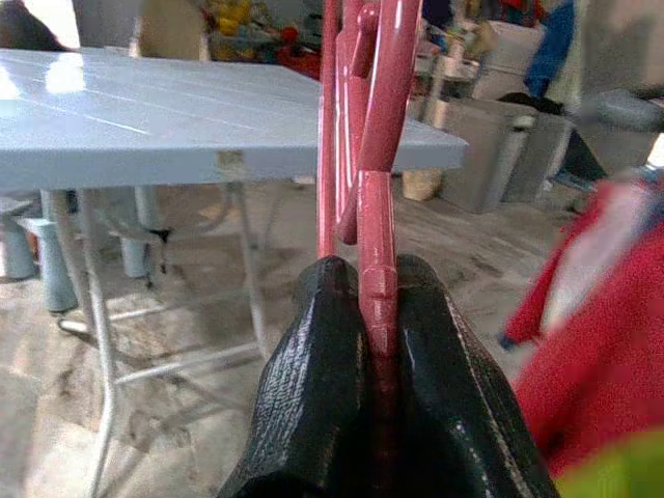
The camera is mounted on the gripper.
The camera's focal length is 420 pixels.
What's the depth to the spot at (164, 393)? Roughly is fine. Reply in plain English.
Its depth is about 988 mm.

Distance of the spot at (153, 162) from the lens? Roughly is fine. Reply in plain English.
It's about 408 mm away.

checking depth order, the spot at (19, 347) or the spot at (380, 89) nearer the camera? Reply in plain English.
The spot at (380, 89) is the nearer one.

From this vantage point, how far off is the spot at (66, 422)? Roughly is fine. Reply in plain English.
About 901 mm.

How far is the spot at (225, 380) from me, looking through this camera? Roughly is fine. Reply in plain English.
1038 mm from the camera.

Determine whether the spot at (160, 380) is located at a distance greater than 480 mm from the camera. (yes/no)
yes

